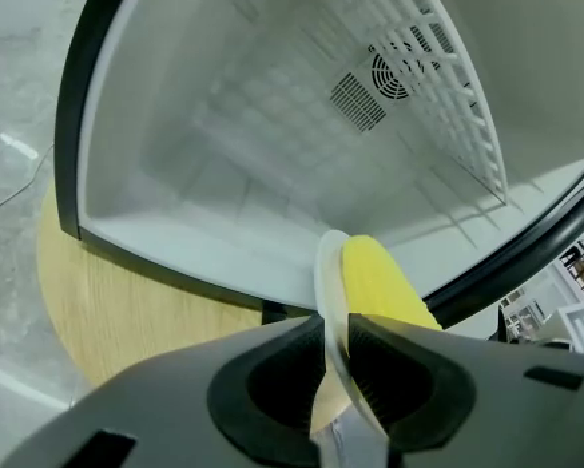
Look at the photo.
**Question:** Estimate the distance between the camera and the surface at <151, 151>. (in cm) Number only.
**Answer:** 17.9

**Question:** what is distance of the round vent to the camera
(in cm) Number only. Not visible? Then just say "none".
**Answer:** 21.4

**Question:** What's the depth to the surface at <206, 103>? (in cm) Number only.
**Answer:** 23.7

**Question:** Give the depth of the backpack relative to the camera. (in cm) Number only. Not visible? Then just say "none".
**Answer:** none

